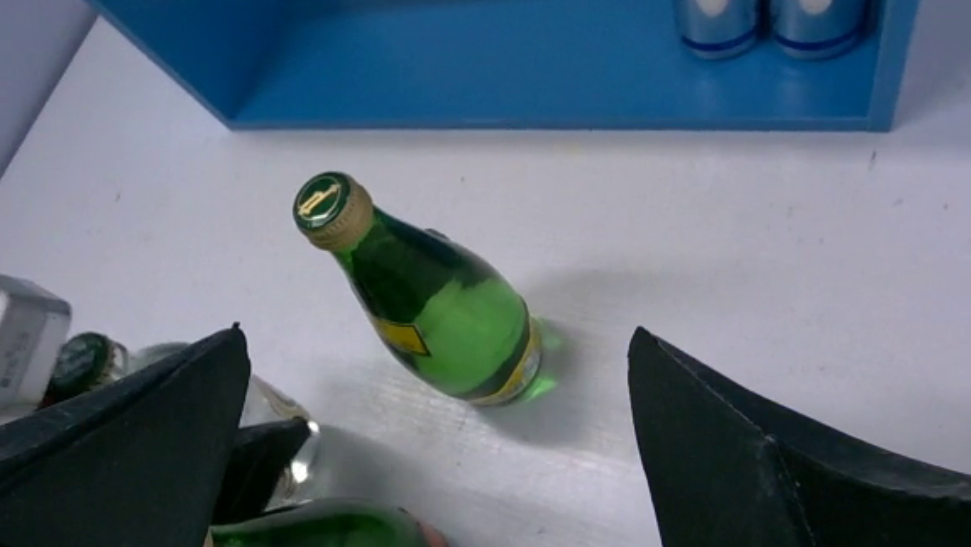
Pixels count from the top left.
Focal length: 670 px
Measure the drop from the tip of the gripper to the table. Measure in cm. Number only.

22.5

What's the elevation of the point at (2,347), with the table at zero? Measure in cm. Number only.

22.0

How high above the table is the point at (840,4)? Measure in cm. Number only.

5.4

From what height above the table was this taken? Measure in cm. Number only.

35.1

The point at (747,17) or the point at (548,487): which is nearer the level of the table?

point at (548,487)

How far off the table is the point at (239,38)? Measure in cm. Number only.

3.8

